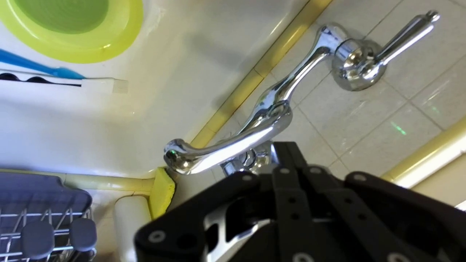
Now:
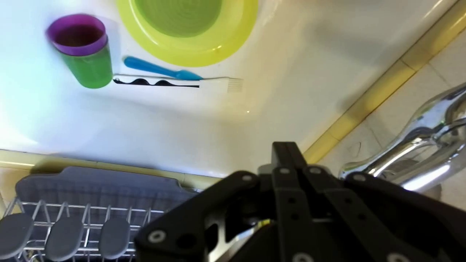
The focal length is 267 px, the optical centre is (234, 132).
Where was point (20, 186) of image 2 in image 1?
out of view
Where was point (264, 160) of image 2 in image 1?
[152, 157]
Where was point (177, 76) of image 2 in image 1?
[55, 74]
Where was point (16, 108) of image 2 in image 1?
out of view
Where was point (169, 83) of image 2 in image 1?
[44, 81]
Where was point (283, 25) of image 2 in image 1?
[165, 35]
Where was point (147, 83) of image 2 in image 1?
[16, 78]
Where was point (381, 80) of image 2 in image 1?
[242, 84]
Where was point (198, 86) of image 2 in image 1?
[80, 85]
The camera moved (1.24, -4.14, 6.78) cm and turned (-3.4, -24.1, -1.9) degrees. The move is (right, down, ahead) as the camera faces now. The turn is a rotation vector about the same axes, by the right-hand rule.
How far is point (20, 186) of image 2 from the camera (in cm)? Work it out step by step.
In image 1: out of view, so can't triangulate
Depth by eye ≈ 40.2 cm
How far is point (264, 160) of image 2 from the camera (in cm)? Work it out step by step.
In image 1: (152, 157)
Lens distortion: small
Corrected for the turn = (152, 157) rotated by (3.4, 24.1, 1.9) degrees = (267, 139)
Parallax in y = 139 − 160 = -21 px
Pixels from centre = 139 − 132 = 7 px
Depth = (focal length × move down − pixels from centre × move ahead) ÷ parallax = (267 × (-4.14) − 7 × 6.78) ÷ (-21) = (-1105.38 − 47.46) ÷ (-21) = -1152.84 ÷ (-21) = 54.9 cm
